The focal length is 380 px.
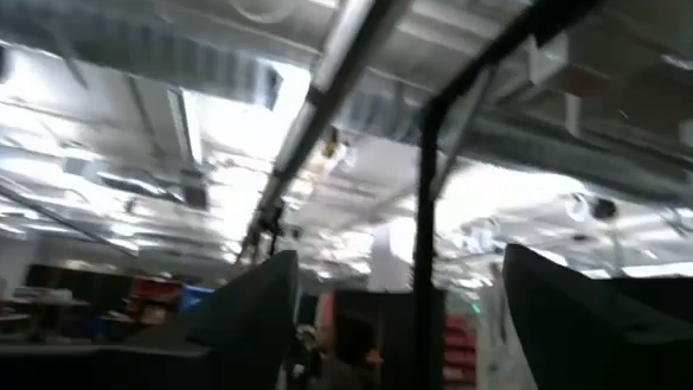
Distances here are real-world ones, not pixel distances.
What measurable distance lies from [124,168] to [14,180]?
1.349 meters

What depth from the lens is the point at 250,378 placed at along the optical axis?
7.2cm

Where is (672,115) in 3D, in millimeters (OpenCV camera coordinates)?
(2018, -492, 2293)

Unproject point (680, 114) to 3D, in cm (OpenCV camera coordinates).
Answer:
(205.3, -49.5, 227.3)

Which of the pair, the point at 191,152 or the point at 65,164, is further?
the point at 65,164

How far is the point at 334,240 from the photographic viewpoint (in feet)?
15.792

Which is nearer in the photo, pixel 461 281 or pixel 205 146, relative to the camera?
pixel 205 146

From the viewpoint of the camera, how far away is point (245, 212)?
436.0 cm

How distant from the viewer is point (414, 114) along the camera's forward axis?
228.4 centimetres

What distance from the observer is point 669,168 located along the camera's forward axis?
9.197ft

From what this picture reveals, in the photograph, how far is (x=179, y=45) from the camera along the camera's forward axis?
6.058 feet

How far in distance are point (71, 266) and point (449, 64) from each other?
16.072ft

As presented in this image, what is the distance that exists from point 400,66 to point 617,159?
6.371 ft

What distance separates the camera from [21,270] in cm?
446.5

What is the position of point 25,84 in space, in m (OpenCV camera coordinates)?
(-2.191, -0.752, 2.681)

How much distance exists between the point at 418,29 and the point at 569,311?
1.857m

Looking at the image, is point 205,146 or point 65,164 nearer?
point 205,146

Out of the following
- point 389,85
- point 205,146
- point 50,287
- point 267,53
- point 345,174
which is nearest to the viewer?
point 267,53

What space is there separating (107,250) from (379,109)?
4.218 metres

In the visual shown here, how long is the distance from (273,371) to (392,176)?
3499 mm

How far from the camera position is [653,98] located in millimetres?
2187

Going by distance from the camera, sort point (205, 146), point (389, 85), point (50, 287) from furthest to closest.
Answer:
point (50, 287) > point (205, 146) > point (389, 85)

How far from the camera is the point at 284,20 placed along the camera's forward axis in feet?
5.533
